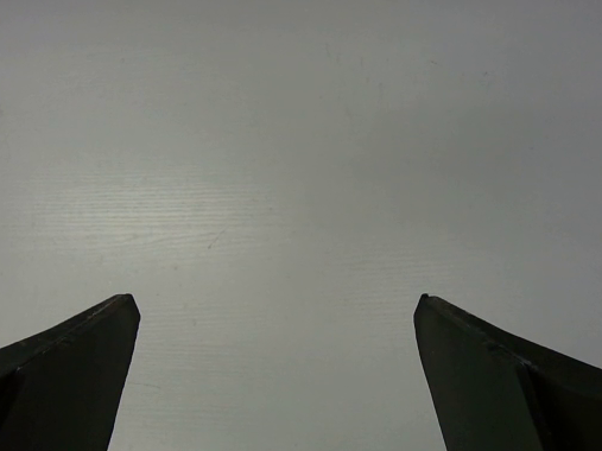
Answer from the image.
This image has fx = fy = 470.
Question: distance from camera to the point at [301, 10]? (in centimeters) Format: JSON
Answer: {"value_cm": 45.9}

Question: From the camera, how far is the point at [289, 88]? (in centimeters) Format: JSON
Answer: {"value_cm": 44.1}

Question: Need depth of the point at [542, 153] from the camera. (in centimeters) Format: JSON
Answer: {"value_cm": 41.7}

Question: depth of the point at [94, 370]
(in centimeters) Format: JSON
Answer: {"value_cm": 11.2}

